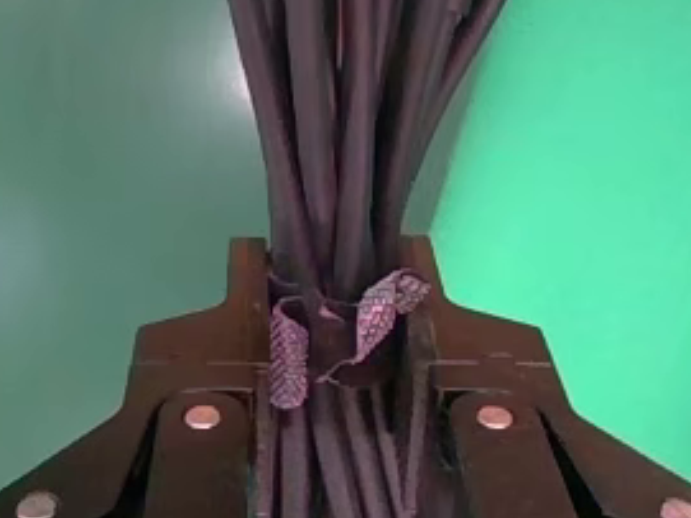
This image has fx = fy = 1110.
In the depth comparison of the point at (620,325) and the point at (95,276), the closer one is the point at (620,325).
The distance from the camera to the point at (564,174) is 35.8 cm.
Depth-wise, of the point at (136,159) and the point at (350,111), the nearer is the point at (350,111).
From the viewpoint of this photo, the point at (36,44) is 47.9 cm away.
